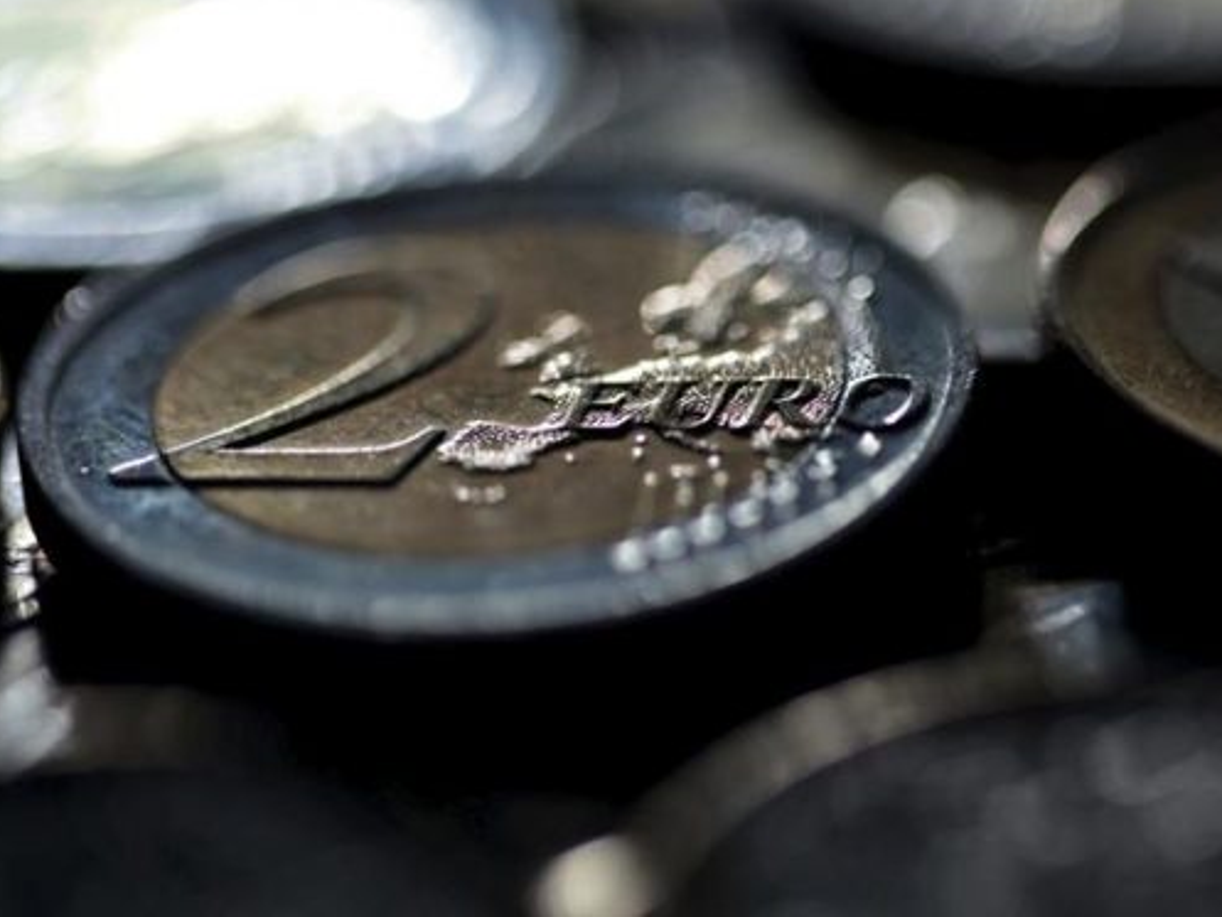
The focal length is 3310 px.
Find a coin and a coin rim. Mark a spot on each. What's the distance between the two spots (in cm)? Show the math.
Coin: pixel (492, 401), depth ≈ 9.4 cm
Coin rim: pixel (475, 581), depth ≈ 8.5 cm
Gap across the image ≈ 0.5 cm
Depth gap = 9.4 - 8.5 = 0.9 cm
Straight-line distance = √(gap across the image² + depth gap²) = √(0.5² + 0.9²) = 1.0 cm
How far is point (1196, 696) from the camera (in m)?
0.09
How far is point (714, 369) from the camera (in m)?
0.10
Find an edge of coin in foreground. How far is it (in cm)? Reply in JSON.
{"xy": [537, 578], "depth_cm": 8.5}
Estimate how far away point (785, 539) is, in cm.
8.6
